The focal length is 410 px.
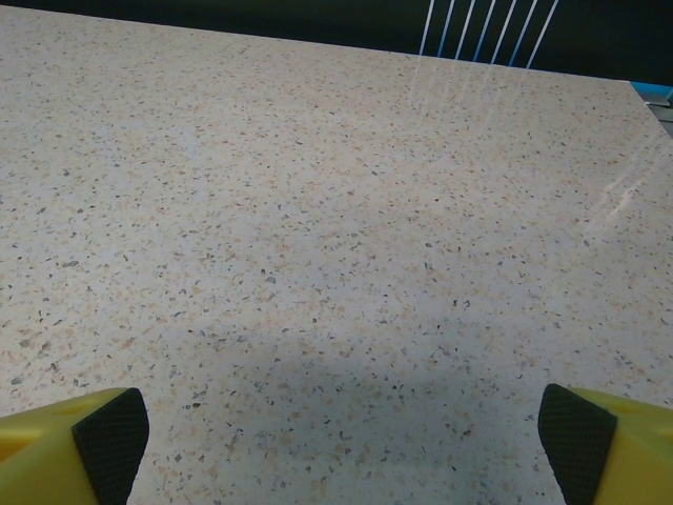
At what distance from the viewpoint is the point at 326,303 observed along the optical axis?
205 millimetres

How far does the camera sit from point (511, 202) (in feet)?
0.87

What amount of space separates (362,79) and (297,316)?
0.777 feet

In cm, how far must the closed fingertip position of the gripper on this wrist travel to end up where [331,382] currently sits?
8.9

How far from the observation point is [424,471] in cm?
16.0

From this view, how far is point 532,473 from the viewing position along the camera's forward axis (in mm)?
163

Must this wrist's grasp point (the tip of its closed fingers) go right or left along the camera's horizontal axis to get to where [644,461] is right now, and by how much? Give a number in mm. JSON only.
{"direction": "right", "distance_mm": 46}

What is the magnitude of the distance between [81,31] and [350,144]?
277 mm

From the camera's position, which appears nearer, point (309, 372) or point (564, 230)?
point (309, 372)

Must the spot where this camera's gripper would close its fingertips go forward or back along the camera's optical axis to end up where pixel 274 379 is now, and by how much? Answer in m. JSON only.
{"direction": "forward", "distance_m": 0.085}

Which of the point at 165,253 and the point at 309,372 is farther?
the point at 165,253

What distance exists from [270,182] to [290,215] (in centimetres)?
3.0

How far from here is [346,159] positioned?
0.911ft

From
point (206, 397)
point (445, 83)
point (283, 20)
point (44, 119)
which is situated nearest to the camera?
point (206, 397)

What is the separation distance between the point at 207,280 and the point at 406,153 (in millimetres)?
163

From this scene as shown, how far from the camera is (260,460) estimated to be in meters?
0.16

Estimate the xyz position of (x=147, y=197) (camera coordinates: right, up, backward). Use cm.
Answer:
(-11.1, 3.5, -24.0)

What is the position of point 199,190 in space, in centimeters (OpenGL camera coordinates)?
(-8.3, 4.0, -24.7)

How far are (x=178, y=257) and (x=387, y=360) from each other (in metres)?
0.12

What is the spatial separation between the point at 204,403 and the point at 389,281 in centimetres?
10.6

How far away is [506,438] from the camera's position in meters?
0.17

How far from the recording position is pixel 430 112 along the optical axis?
32.6 centimetres

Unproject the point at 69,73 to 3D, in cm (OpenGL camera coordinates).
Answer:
(-20.8, 14.3, -31.7)

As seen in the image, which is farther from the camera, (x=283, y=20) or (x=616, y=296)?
(x=283, y=20)

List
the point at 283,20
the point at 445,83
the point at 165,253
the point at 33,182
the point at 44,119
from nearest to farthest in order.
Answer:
the point at 165,253
the point at 33,182
the point at 44,119
the point at 445,83
the point at 283,20

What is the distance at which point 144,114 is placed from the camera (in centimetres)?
29.1

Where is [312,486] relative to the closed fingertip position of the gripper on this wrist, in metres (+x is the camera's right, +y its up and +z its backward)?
(-0.011, -0.051, -0.060)
